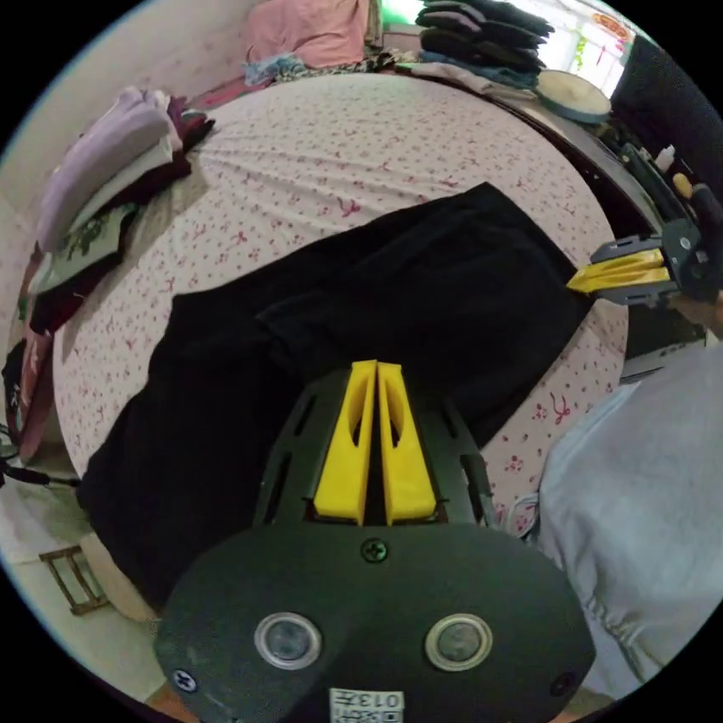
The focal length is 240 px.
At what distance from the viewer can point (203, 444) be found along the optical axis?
0.611ft

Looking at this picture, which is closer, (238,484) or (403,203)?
(238,484)

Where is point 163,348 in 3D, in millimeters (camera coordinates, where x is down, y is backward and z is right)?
(-14, -203, -210)

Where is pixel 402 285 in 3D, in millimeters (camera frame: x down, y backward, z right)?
(-70, -210, 37)

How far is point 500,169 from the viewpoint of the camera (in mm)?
293

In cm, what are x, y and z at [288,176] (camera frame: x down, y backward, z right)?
(-29.2, -30.4, -12.0)

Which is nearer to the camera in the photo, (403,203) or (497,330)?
(497,330)

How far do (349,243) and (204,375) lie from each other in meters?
0.19

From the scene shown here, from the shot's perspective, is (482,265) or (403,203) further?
(403,203)

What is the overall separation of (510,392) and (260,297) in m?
0.26

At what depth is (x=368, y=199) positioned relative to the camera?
278mm

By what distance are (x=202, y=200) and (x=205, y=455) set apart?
16.33 inches

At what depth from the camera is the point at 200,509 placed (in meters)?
0.17

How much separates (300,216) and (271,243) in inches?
2.12

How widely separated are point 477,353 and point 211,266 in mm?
331

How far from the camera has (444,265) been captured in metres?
0.21

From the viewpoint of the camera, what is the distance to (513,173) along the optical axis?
290mm

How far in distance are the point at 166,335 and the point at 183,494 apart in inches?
6.37

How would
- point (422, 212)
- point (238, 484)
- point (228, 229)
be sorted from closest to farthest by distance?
point (238, 484) → point (422, 212) → point (228, 229)

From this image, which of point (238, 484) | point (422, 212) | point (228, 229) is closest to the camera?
point (238, 484)

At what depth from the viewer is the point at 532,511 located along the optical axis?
17.7cm

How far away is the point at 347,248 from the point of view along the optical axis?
22.6 centimetres

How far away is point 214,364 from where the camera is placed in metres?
0.20
